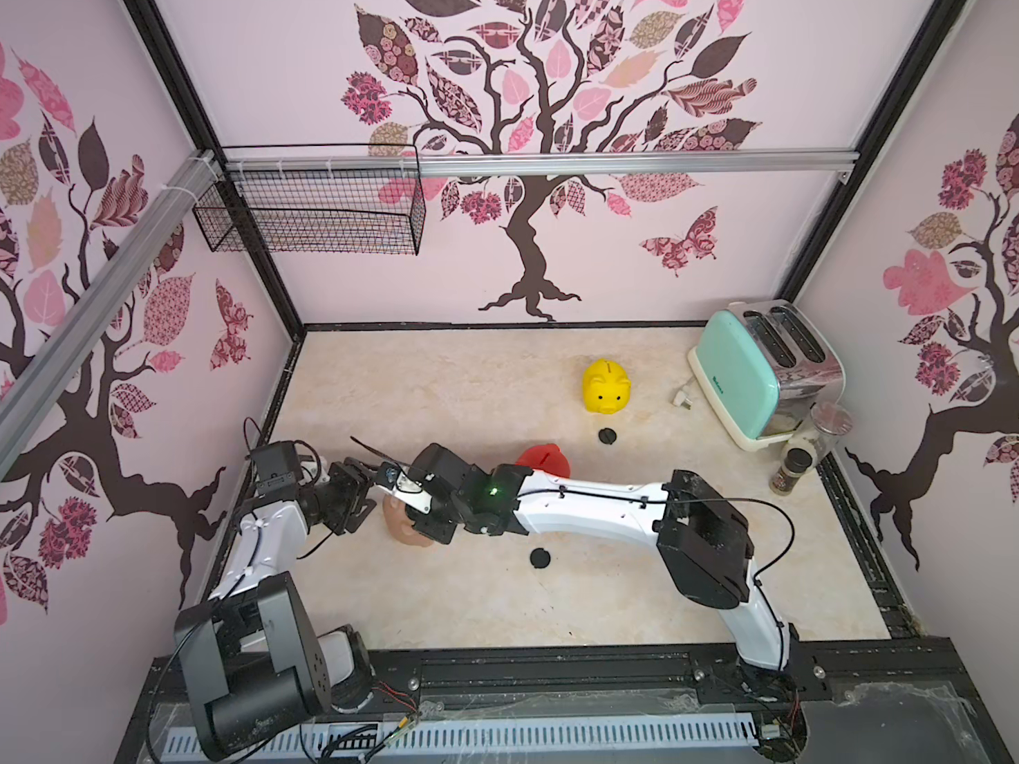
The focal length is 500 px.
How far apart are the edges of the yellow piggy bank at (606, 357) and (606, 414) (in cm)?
11.6
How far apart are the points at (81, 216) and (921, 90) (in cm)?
127.6
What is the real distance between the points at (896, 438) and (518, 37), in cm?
93.5
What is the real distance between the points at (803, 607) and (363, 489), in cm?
74.1
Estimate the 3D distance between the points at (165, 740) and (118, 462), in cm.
39.9
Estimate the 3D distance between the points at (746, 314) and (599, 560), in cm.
55.8
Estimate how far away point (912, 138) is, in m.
0.860
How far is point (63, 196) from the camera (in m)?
0.629
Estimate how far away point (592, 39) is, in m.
0.806
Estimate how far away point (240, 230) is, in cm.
102.7
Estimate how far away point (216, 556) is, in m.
0.921
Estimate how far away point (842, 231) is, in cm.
104.3
